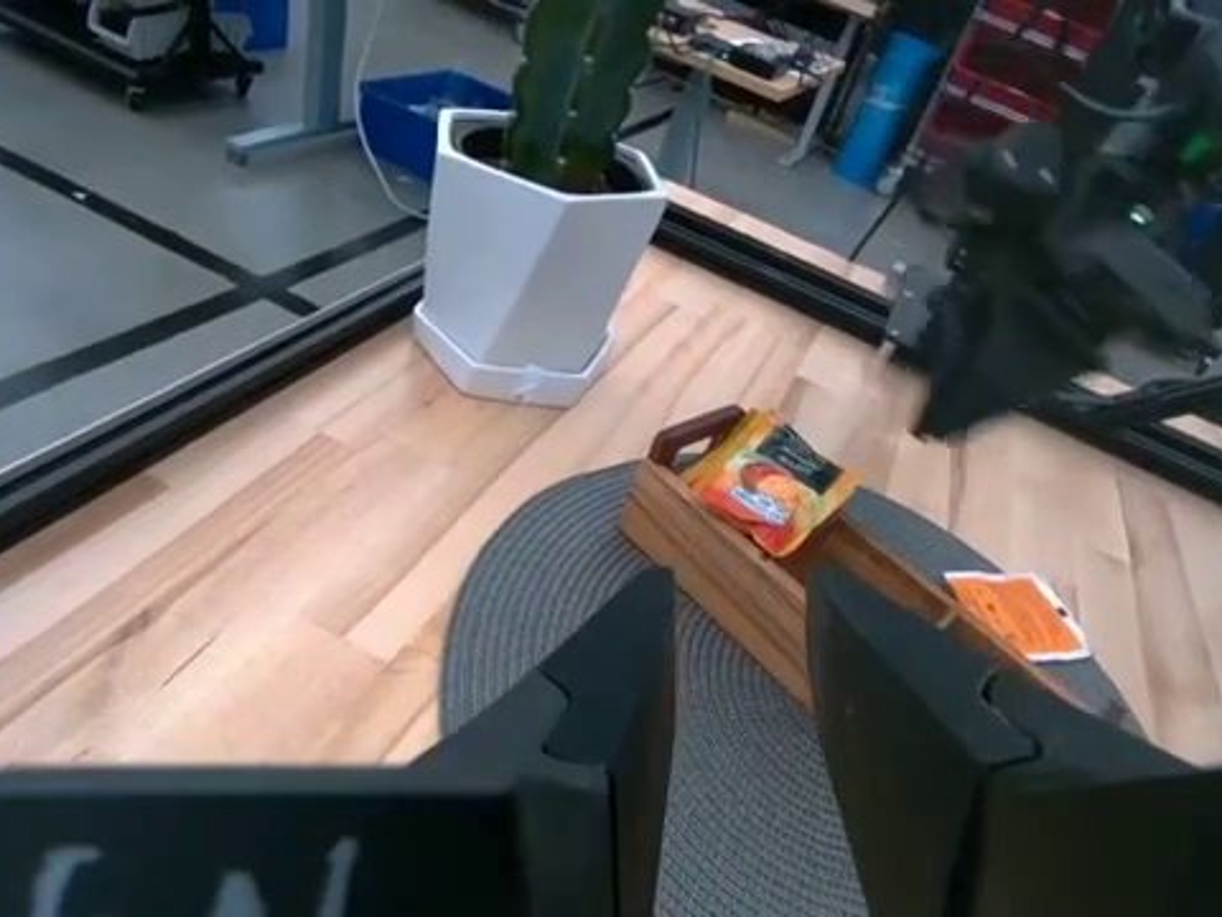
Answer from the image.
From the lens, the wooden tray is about 40 centimeters away.
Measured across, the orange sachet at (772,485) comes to 7 centimeters.
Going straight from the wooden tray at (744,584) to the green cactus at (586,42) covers 28 centimeters.
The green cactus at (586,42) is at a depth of 41 centimeters.
